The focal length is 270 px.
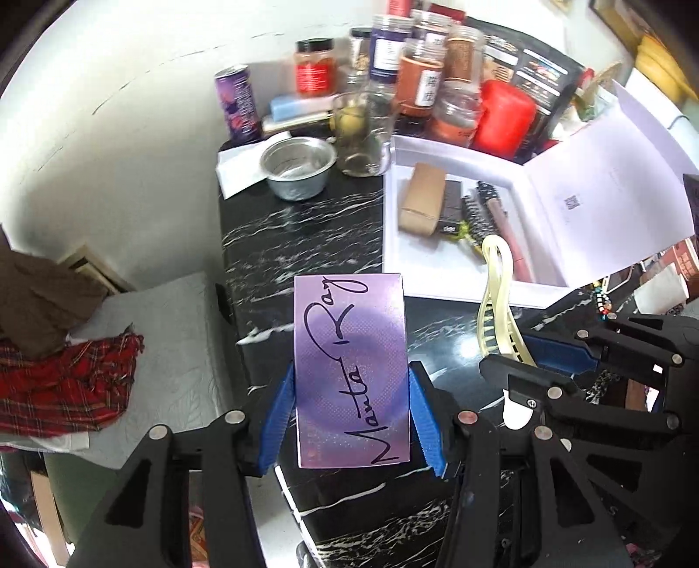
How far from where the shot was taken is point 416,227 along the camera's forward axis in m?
0.301

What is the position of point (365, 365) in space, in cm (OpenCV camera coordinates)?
(0.7, 3.0, 11.0)

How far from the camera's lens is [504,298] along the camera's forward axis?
0.426ft

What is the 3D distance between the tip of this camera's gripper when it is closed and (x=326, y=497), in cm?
17.1

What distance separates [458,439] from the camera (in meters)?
0.069

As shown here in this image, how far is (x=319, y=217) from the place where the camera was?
0.328m

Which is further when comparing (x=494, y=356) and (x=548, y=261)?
(x=548, y=261)

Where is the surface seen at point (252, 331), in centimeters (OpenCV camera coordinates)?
(-10.0, 3.8, 26.4)

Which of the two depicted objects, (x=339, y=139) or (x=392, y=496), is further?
(x=339, y=139)

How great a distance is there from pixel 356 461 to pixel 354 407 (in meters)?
0.025

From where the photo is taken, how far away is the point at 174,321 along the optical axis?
0.548 metres

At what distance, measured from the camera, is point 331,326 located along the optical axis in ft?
0.373

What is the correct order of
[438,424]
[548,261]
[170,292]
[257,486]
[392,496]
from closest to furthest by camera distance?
[438,424]
[392,496]
[548,261]
[170,292]
[257,486]

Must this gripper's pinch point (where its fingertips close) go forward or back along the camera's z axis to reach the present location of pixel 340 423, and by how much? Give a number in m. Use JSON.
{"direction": "back", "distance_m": 0.027}

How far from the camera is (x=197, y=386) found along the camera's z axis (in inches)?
19.42

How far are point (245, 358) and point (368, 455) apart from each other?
0.192m

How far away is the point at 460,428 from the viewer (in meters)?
0.070

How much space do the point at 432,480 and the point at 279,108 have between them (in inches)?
21.38

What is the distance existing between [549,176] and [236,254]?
443mm

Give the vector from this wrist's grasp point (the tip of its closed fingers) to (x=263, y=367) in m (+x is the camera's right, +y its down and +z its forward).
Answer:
(-0.084, 0.037, 0.119)

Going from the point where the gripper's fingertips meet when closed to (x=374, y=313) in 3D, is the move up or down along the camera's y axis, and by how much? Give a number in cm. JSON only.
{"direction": "up", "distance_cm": 2.7}

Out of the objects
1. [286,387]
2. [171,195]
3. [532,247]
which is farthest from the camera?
[171,195]

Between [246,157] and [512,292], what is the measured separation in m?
0.409

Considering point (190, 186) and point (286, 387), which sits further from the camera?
point (190, 186)

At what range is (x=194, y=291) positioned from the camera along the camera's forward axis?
587mm

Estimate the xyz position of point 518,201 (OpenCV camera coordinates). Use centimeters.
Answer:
(27.1, -15.0, 34.6)

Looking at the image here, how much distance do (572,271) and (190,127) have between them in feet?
2.084
